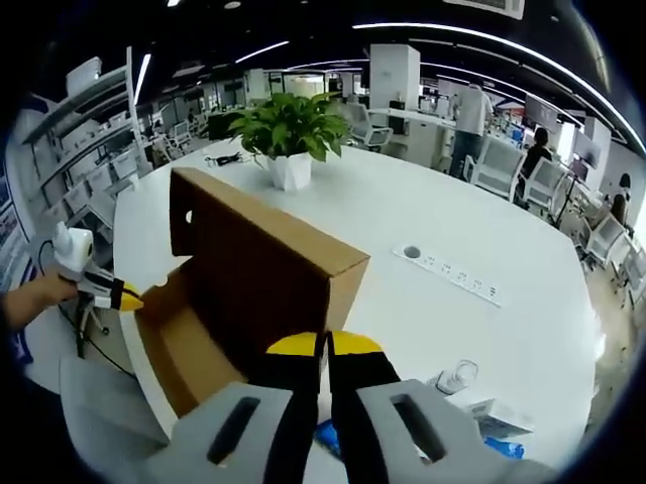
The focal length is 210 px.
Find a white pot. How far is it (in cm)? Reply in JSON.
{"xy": [290, 171], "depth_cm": 64.2}
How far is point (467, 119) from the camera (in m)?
1.725
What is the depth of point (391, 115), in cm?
275.6
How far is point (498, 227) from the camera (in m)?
0.512
